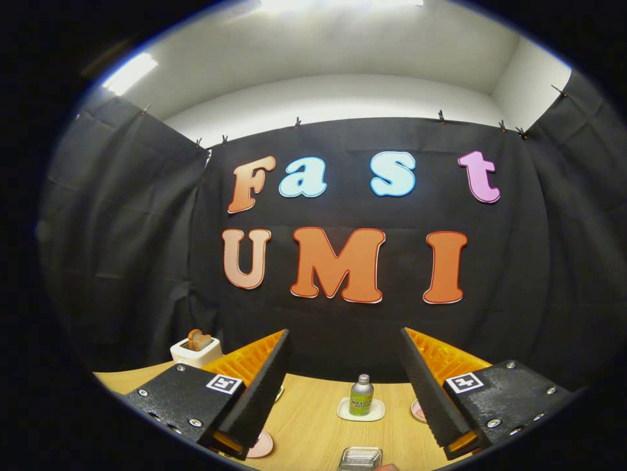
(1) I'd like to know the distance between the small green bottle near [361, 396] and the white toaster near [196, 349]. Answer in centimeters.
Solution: 53.0
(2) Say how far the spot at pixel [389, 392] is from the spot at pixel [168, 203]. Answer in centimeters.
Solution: 142.5
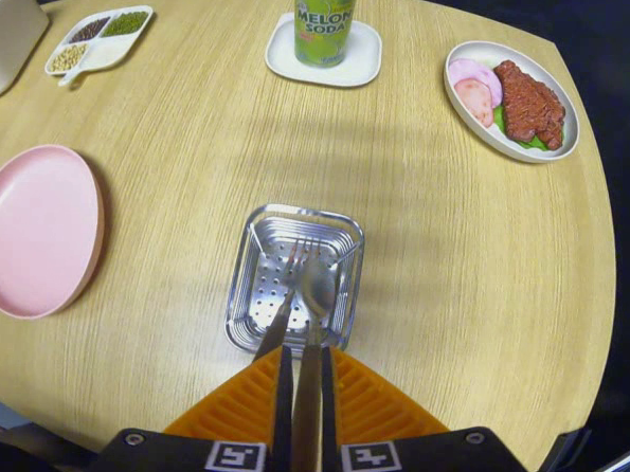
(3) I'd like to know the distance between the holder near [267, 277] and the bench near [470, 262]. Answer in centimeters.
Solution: 19.3
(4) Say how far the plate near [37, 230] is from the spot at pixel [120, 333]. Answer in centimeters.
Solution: 16.6
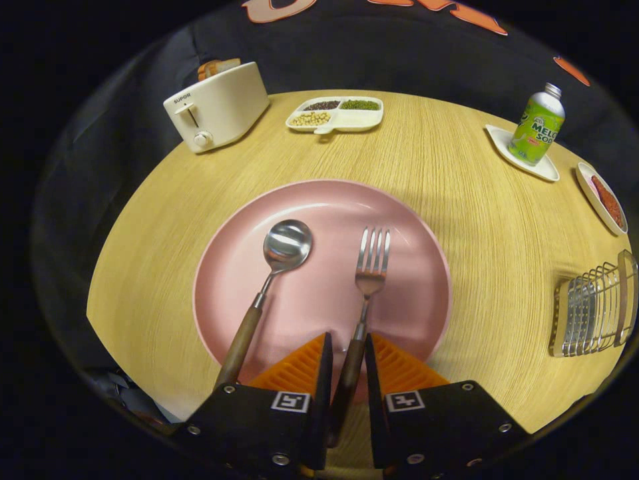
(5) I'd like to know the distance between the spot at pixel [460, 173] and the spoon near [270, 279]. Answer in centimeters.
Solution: 25.7
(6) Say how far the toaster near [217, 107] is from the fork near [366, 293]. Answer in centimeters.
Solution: 36.0
